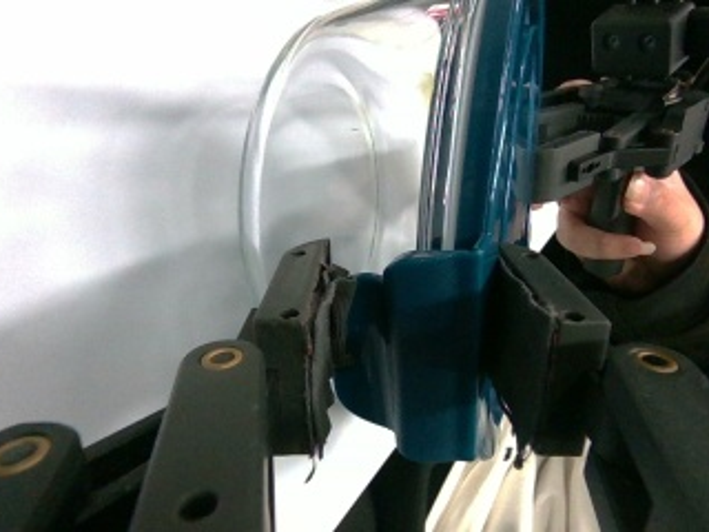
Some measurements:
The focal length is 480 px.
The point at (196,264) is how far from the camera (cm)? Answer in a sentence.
From the lens, the point at (196,264) is about 18.1 centimetres away.
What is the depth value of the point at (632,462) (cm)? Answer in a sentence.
Relative to the camera, the point at (632,462) sits at a depth of 6.4 centimetres.
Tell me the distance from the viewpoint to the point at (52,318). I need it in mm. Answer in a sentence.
The point at (52,318) has a depth from the camera of 138 millimetres.
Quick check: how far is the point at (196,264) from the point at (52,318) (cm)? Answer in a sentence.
The straight-line distance between the point at (196,264) and the point at (52,318) is 5.3 centimetres.
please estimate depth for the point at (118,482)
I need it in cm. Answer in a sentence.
From the viewpoint of this photo, the point at (118,482) is 6.2 centimetres away.
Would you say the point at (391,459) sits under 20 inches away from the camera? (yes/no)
yes
